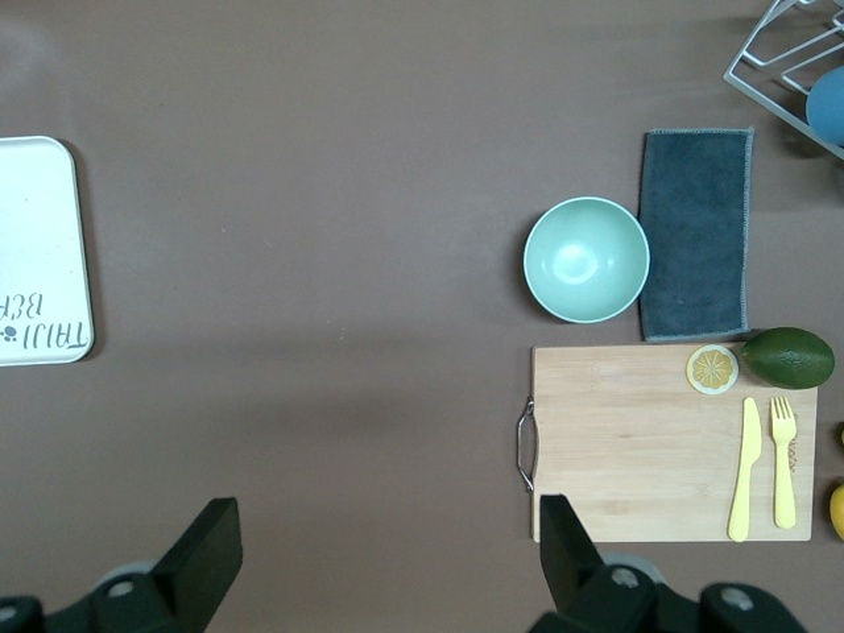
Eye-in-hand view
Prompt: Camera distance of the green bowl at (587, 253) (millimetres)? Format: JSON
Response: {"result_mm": 579}

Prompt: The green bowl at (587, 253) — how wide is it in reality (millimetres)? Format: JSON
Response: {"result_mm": 132}

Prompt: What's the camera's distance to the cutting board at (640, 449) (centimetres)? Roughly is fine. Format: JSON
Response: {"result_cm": 60}

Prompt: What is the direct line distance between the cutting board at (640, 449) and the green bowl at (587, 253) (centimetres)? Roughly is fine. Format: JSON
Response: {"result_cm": 24}

